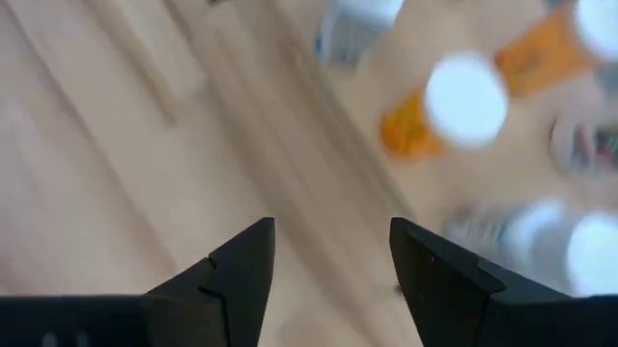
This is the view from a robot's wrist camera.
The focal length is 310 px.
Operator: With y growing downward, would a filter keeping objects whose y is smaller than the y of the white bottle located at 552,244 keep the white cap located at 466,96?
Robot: yes
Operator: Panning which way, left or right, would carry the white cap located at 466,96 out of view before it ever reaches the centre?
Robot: left
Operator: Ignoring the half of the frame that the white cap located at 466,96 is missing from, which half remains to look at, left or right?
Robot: right
